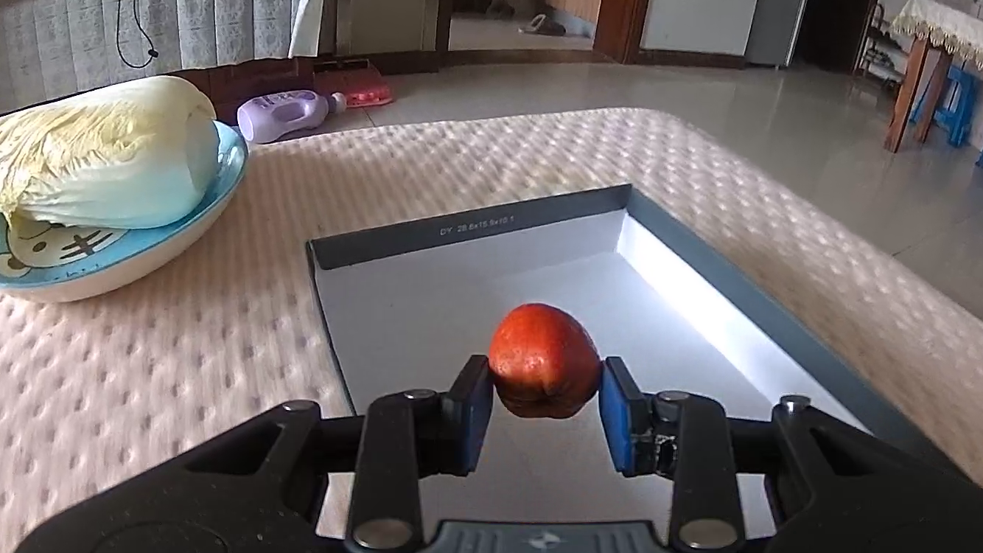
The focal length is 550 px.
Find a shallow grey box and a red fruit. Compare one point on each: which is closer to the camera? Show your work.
Shallow grey box: pixel (475, 240), depth ≈ 25.8 cm
Red fruit: pixel (545, 360), depth ≈ 13.9 cm
Compare the depths: 13.9 < 25.8
Closer to the camera: red fruit
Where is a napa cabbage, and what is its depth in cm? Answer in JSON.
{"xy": [92, 152], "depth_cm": 20.9}
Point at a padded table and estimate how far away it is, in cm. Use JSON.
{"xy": [770, 192], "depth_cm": 41.3}
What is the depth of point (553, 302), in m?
0.260
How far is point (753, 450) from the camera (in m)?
0.091
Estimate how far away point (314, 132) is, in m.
1.473
